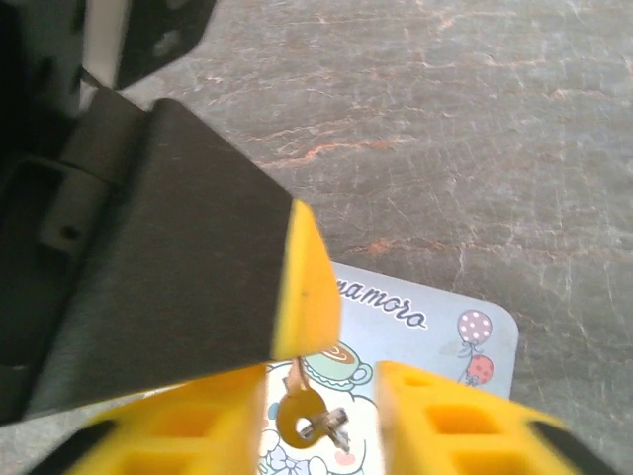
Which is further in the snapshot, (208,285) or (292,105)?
(292,105)

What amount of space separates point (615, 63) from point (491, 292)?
0.788 feet

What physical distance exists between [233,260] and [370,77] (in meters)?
0.357

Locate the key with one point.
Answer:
(300, 416)

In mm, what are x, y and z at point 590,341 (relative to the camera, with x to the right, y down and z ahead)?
(170, 68, 240)

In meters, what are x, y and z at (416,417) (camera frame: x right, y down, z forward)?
(0.017, 0.031, 0.066)

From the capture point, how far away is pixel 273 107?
39.3 cm

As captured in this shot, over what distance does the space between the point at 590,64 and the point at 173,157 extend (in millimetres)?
397

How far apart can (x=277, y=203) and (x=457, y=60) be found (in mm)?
358

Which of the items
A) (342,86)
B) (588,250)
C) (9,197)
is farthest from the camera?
(342,86)

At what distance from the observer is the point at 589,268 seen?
0.260 meters

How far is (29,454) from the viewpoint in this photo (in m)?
0.282

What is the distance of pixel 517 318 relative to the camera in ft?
0.838

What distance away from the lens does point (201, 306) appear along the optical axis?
2.57 inches

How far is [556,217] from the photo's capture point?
281mm

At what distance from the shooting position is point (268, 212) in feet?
0.264

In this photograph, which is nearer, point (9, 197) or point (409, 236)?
point (9, 197)

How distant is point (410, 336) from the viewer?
19.2cm
